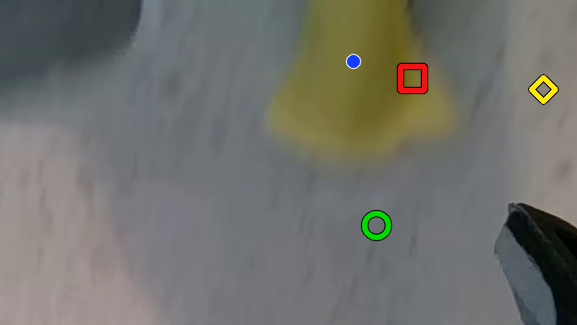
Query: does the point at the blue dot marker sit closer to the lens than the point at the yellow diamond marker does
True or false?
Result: True.
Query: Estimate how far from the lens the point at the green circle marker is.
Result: Roughly 15.7 cm.
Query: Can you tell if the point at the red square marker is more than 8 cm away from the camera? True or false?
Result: True.
